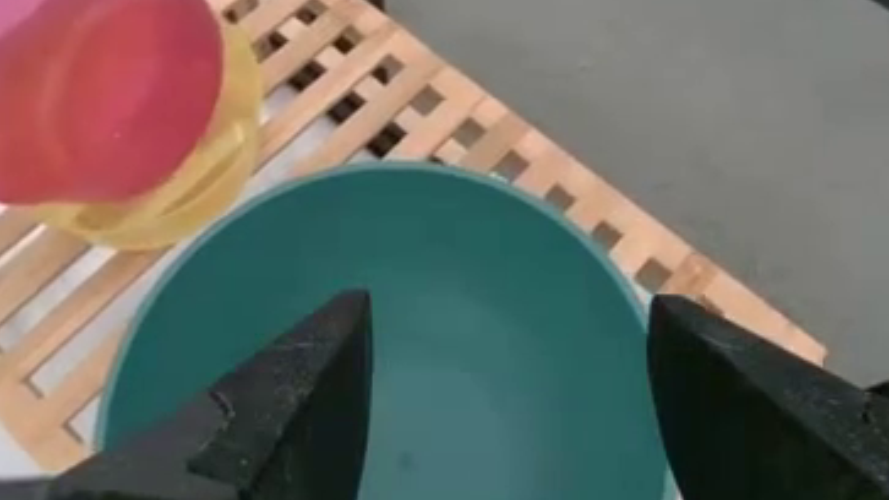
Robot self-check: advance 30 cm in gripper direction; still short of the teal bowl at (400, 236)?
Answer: no
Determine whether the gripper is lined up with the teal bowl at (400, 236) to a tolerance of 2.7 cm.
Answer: no
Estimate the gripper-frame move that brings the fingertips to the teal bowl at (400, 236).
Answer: 2.4 cm left, then 4.9 cm down, then 14.0 cm forward
